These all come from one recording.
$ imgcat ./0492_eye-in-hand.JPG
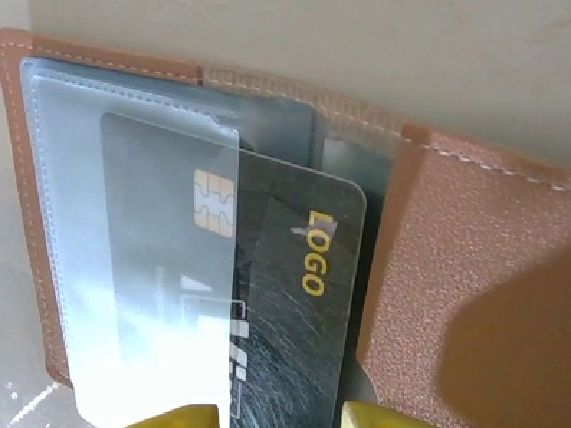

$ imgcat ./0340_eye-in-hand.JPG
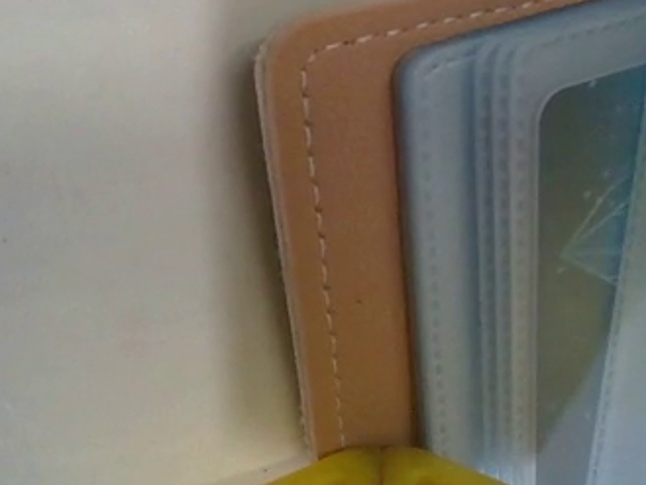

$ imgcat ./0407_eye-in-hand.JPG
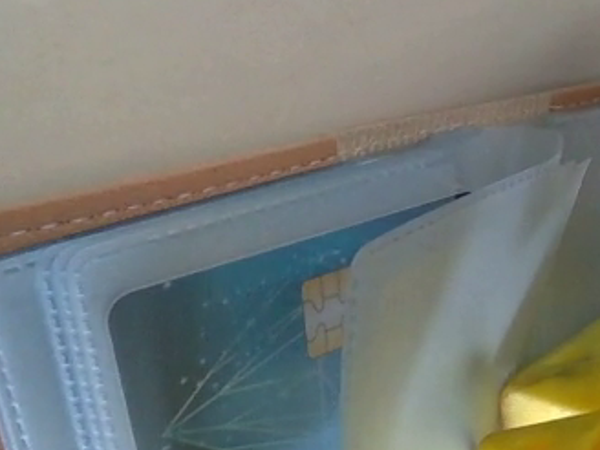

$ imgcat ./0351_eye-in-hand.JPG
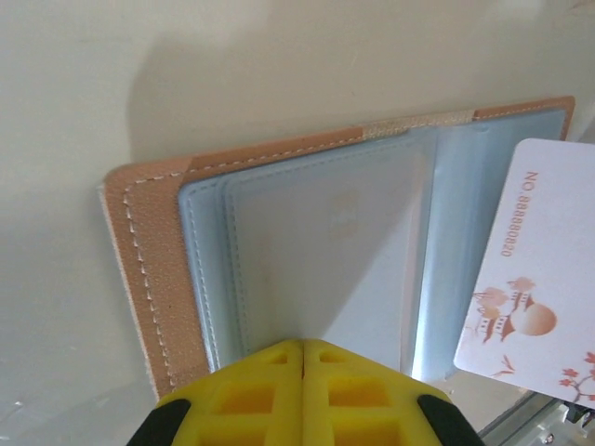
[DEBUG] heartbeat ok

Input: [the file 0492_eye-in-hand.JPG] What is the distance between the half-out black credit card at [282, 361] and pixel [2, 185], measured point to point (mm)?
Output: 103
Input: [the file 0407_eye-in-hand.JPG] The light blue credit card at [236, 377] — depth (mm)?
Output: 92
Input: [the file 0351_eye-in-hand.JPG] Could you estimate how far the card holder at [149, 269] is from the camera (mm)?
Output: 73
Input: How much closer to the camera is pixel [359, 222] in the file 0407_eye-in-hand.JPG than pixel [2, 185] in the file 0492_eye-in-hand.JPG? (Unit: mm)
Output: 64
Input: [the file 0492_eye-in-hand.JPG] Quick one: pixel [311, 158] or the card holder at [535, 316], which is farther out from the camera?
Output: pixel [311, 158]
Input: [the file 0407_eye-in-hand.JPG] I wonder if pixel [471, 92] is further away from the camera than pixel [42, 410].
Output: yes
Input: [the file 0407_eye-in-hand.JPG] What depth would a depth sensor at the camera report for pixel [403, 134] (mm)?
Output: 104
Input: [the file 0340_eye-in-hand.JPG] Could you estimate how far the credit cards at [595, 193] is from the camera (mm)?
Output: 81
